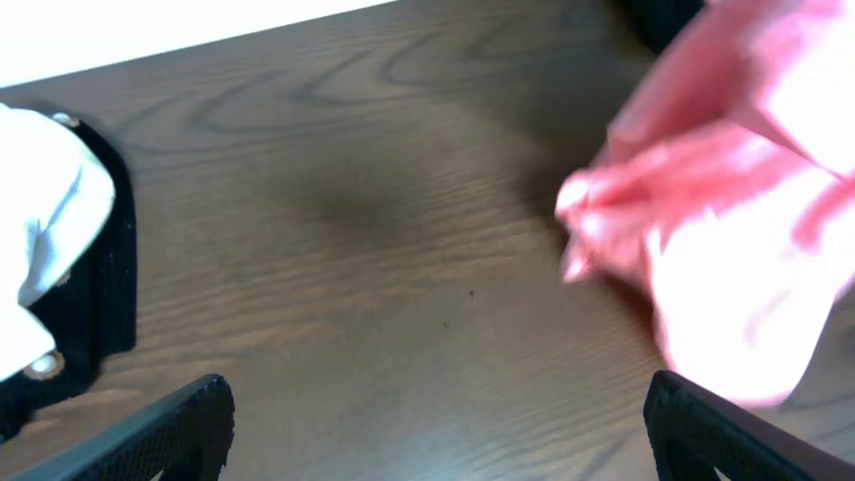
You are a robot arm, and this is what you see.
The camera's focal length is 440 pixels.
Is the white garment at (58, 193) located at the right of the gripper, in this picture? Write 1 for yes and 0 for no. 0
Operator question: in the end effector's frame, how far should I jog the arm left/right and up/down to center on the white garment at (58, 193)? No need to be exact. Left 291 mm / down 41 mm
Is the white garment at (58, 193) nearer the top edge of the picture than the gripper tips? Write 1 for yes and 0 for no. 1
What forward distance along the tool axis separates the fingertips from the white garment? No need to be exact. About 245 mm
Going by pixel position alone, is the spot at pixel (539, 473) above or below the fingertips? Below
